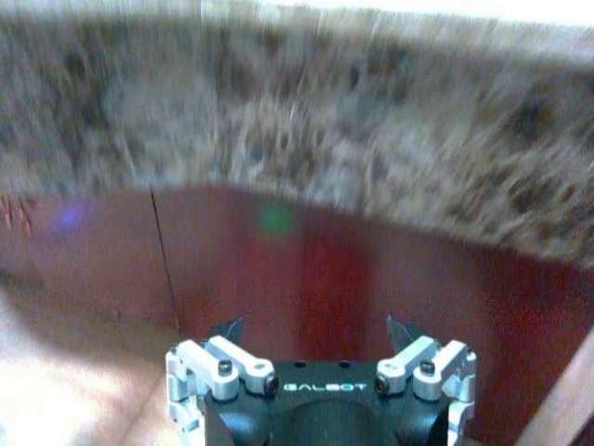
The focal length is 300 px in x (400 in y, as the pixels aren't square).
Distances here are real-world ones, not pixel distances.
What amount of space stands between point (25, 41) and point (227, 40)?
242mm

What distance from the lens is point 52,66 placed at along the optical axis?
15.20 inches

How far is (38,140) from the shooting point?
0.425m

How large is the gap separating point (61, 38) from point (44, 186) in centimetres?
18.0

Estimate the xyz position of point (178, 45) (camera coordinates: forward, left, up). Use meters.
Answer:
(0.398, 0.160, 0.182)

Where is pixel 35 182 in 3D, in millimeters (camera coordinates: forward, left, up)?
(453, 398, 53)

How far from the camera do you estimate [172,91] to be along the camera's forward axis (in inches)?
16.74

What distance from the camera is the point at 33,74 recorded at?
386 mm

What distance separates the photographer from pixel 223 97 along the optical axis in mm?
437

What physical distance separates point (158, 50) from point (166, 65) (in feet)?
0.054

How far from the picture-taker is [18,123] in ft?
1.343

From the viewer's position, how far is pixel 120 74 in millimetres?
405

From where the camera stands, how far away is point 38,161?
1.439 feet

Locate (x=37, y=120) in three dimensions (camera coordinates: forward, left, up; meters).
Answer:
(0.413, 0.360, 0.113)

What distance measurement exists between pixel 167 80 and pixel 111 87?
75 mm

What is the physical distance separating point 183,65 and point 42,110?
0.196 meters

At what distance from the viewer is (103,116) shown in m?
0.427

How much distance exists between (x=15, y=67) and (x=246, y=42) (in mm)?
289
